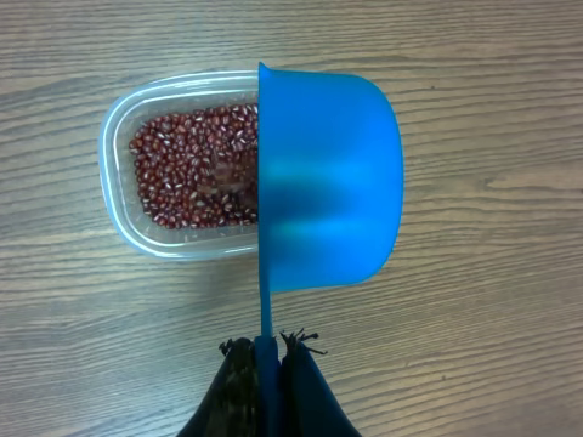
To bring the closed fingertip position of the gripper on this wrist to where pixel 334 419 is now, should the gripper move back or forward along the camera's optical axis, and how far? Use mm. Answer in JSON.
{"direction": "back", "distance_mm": 36}

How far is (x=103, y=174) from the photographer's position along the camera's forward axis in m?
0.242

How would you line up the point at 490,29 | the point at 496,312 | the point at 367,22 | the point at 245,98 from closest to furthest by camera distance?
the point at 245,98
the point at 367,22
the point at 490,29
the point at 496,312

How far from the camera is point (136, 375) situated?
0.331m

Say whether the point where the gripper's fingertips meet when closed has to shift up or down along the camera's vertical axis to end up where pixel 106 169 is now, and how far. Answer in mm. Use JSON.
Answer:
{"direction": "up", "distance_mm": 65}

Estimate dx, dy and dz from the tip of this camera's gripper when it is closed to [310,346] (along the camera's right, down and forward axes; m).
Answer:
(0.020, 0.083, 0.267)

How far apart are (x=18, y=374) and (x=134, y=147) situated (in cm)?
21.2

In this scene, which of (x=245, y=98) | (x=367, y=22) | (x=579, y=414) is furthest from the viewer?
(x=579, y=414)

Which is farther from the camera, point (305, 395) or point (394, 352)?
point (394, 352)

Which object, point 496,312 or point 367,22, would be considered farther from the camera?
point 496,312

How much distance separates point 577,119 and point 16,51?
1.652 feet

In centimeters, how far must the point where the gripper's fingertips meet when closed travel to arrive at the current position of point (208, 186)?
22.2

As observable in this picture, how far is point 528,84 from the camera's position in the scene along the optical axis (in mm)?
380

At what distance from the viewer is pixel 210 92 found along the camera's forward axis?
260mm

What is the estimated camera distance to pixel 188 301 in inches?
13.15

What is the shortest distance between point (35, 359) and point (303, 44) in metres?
0.342

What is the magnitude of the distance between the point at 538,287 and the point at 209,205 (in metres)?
0.342

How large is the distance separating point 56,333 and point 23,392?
0.184ft

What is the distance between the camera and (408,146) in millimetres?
360

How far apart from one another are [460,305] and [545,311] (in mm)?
100

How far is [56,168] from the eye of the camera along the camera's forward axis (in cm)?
30.2

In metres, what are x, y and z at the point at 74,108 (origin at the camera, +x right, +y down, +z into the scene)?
(-0.169, -0.086, 0.300)

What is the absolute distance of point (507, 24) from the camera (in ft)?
1.211

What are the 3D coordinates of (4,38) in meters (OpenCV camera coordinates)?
(-0.214, -0.135, 0.284)

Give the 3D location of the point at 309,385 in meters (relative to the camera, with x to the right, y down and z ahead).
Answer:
(0.003, 0.029, 0.068)

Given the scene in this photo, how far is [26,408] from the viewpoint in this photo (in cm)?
31.5

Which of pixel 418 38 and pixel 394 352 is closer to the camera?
pixel 418 38
